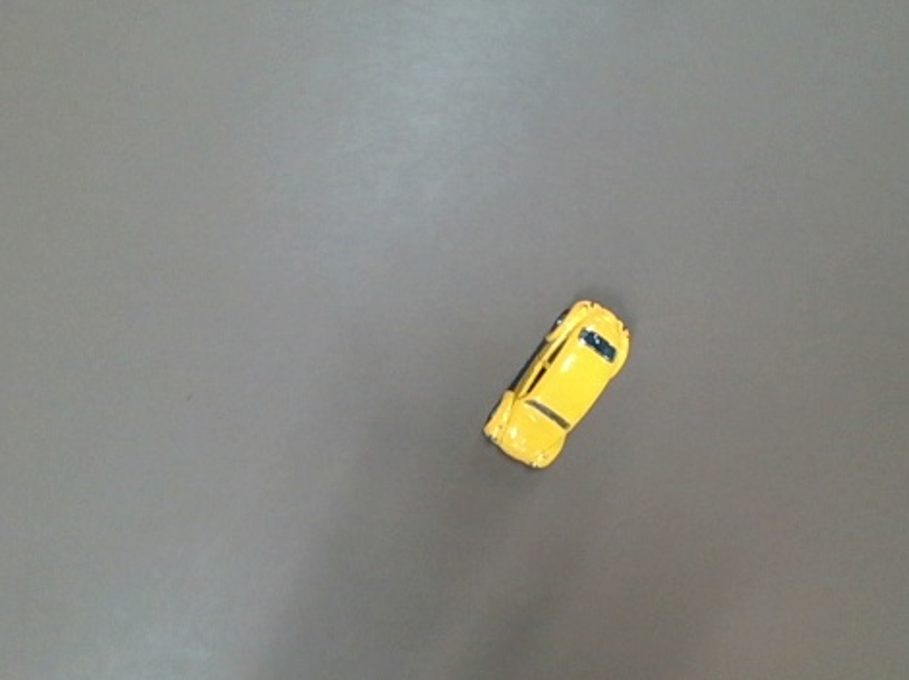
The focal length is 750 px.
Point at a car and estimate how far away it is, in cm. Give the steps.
Position in the image: (577, 360)
Edges: (508, 455), (612, 311)
Size in pixels = sqrt((612 - 508)^2 + (455 - 311)^2) = 178 px
True size: about 10.8 cm
Depth = focal length * true size / size in pixels = 750 * 10.8 / 178 = 45.5 cm
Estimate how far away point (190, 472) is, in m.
0.467
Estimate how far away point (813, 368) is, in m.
0.489
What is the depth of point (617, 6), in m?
0.424
